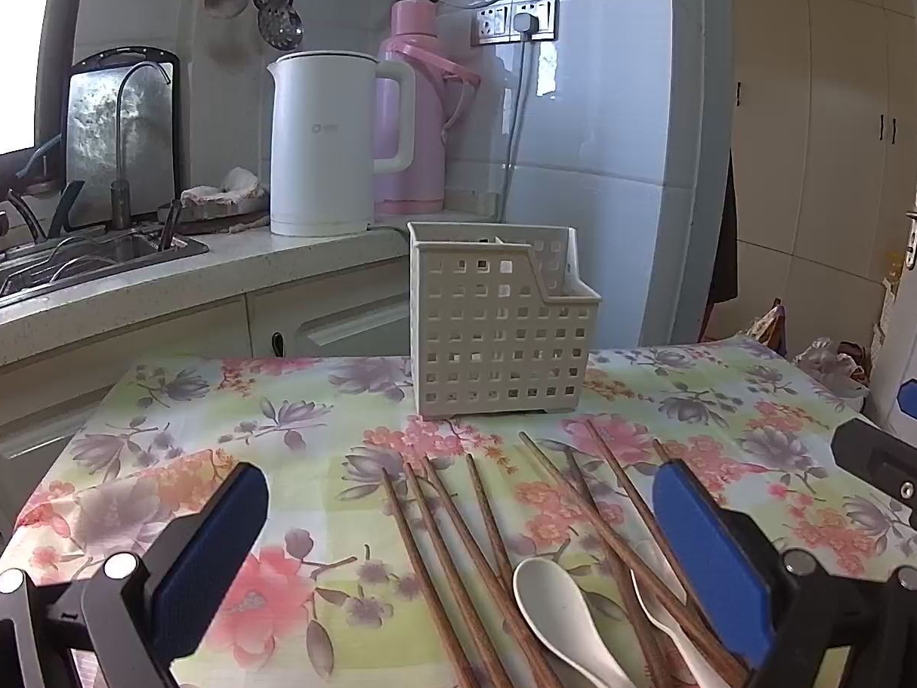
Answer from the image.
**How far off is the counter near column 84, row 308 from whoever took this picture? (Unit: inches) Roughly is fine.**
14in

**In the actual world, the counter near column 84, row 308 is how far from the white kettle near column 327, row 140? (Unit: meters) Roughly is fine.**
0.36m

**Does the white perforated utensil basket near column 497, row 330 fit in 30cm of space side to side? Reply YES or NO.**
YES

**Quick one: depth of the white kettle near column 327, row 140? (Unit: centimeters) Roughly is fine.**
55cm

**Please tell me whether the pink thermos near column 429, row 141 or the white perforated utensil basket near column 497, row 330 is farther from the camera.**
The pink thermos

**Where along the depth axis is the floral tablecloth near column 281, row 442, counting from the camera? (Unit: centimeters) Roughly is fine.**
33cm

